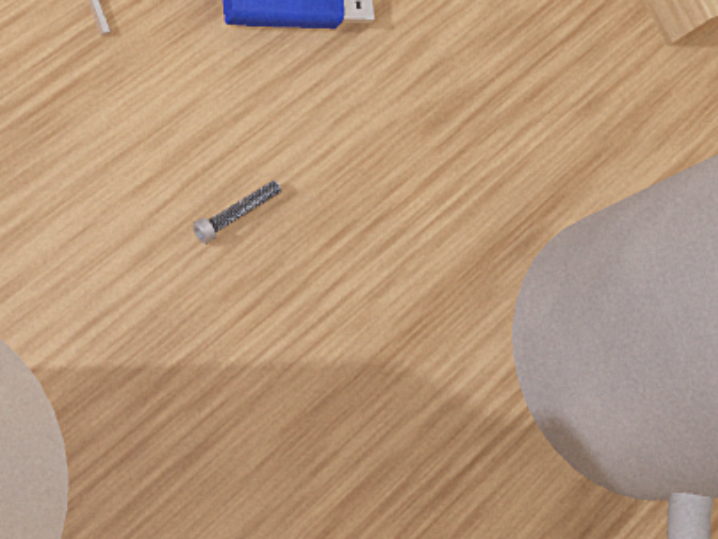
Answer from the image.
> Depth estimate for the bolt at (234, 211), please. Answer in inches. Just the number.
11.5
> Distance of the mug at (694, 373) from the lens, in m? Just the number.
0.250
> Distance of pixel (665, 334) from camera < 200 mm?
No
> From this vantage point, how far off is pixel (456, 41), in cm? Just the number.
33.0
